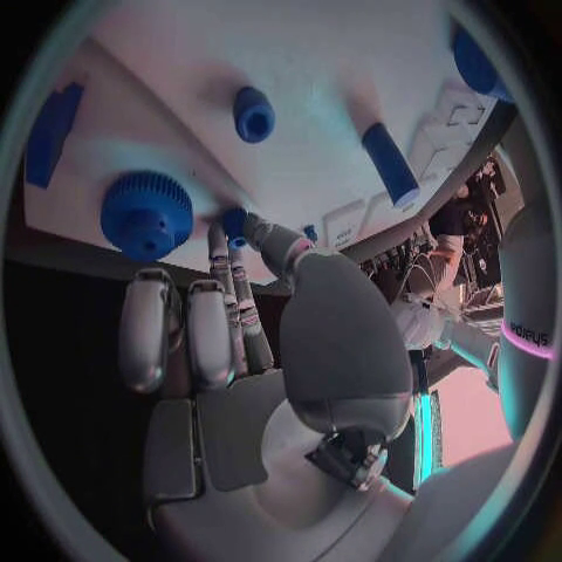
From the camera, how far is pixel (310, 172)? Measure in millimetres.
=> I'd estimate 96 mm.
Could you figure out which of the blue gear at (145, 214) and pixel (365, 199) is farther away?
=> Pixel (365, 199) is the more distant one.
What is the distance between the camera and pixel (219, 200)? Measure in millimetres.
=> About 101 mm from the camera.
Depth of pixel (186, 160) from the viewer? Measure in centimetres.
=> The depth is 6.5 cm.
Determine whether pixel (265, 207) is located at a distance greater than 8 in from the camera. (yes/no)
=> no
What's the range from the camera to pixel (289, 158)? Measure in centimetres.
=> It's roughly 8.1 cm from the lens.
